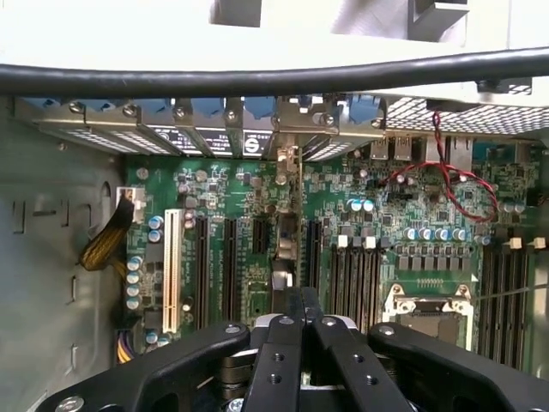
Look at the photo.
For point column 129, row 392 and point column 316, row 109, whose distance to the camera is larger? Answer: point column 316, row 109
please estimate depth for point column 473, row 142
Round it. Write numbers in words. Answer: twenty-five centimetres
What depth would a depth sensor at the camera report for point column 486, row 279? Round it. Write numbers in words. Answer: twenty-six centimetres
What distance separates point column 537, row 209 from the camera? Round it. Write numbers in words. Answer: twenty-seven centimetres
